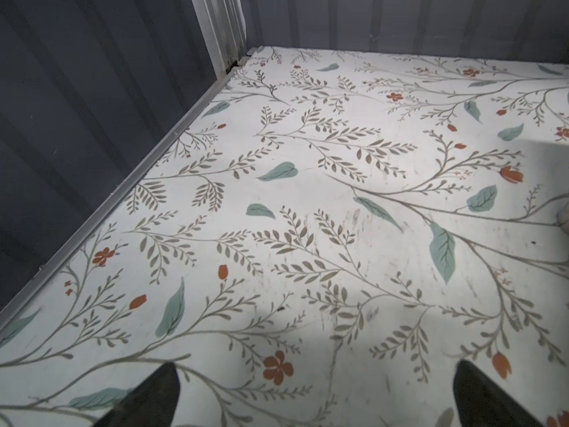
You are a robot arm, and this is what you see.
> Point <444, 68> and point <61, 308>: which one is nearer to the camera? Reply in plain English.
Point <61, 308> is the nearer one.
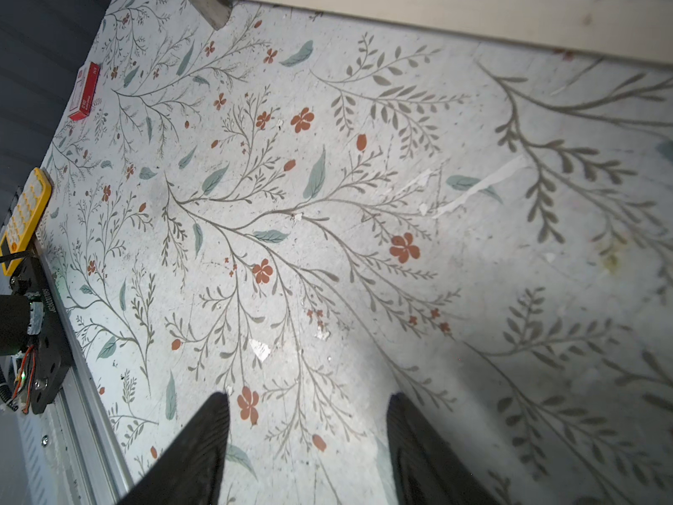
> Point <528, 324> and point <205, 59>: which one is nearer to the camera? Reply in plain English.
Point <528, 324> is the nearer one.
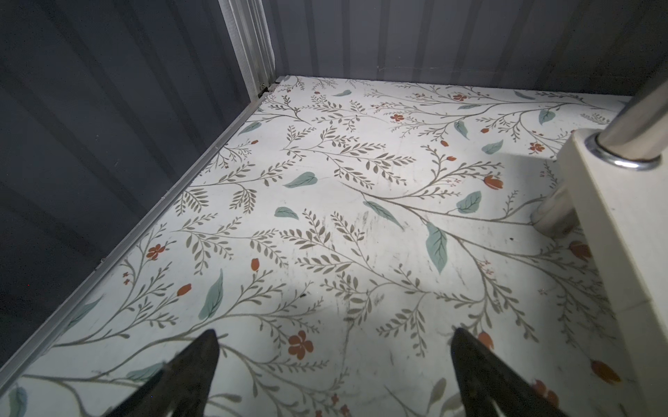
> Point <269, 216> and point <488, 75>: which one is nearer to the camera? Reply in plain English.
Point <269, 216> is the nearer one.
